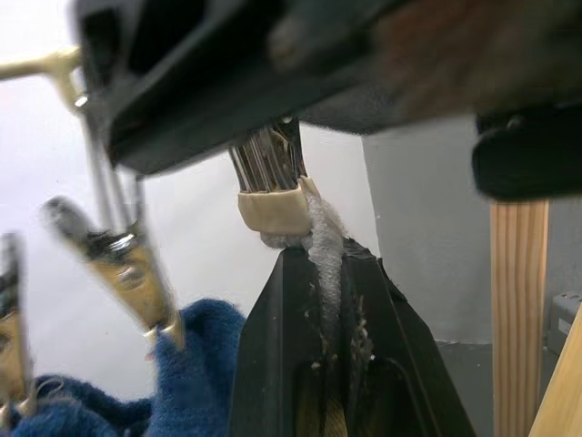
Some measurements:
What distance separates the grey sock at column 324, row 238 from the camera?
8.2 centimeters
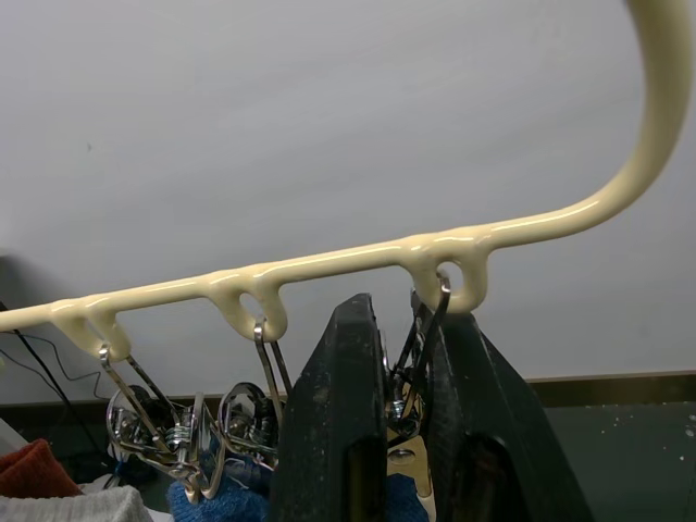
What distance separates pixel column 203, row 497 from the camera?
10.9 centimeters
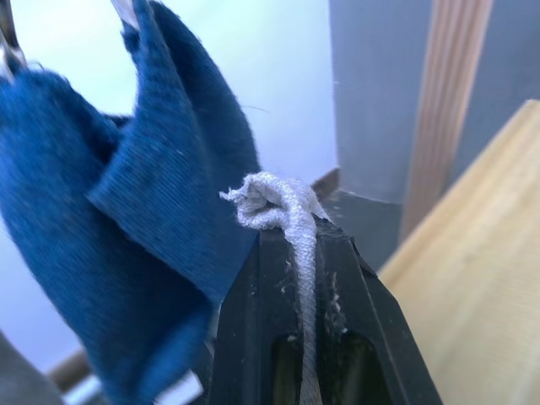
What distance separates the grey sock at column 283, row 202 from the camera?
8.3 centimeters
